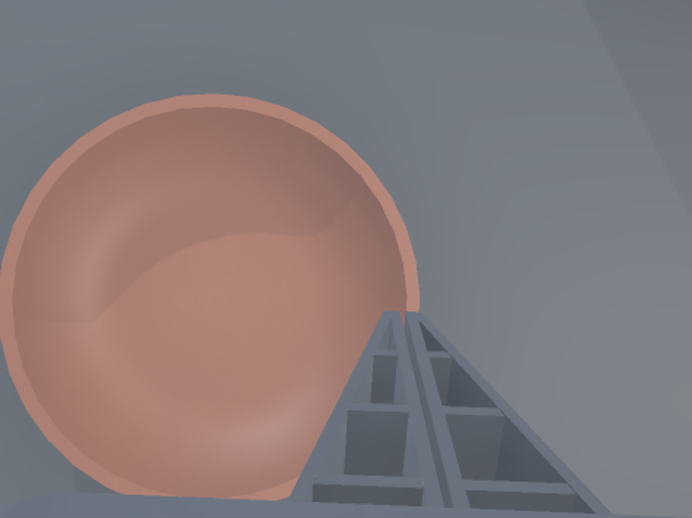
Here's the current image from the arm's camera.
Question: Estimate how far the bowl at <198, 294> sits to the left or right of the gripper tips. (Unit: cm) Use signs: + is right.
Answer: -4.3

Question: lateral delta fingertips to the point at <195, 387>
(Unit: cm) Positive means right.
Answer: -4.3

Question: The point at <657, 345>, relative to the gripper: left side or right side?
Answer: right

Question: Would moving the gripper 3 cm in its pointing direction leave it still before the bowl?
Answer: Yes.

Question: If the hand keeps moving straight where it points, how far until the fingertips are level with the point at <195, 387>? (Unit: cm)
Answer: 3.5

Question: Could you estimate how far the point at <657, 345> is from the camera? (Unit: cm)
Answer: 19.4

